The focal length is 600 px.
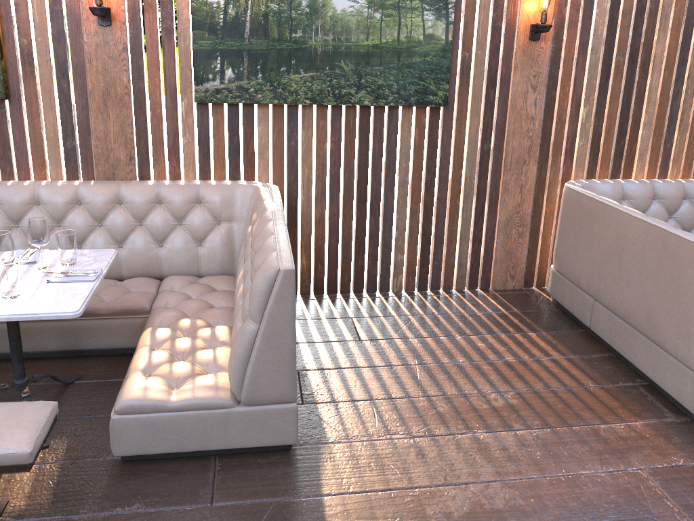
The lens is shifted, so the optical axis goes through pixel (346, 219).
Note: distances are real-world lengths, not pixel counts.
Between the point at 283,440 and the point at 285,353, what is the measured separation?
406 millimetres

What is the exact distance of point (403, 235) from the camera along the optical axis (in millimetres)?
4277

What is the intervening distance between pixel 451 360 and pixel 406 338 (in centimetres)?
34

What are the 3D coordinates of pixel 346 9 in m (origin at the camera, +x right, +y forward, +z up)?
(0.00, 3.73, 1.31)

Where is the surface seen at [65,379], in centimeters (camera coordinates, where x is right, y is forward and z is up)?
(-147, 312, -83)

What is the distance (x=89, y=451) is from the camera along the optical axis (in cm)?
258

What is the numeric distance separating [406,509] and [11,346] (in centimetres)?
188

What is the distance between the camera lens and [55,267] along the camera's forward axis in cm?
281

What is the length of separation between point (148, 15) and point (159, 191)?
1.07m

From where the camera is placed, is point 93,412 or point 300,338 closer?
point 93,412

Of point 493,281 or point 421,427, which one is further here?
point 493,281

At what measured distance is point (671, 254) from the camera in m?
3.03

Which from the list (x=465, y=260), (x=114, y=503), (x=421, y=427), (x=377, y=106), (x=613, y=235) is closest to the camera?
(x=114, y=503)

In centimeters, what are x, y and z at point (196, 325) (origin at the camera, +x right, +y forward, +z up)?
(-77, 308, -54)

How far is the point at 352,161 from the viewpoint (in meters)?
4.07

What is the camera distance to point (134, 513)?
2.24 m

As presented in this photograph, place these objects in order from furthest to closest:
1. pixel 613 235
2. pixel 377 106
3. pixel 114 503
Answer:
pixel 377 106 > pixel 613 235 > pixel 114 503

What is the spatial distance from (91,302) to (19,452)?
4.57 ft

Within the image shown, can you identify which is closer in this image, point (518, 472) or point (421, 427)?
point (518, 472)

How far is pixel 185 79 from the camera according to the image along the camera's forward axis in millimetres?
3767

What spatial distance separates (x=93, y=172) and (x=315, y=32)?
5.49 feet

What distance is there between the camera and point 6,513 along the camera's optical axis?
2222mm

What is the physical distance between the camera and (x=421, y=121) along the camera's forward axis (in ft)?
13.4
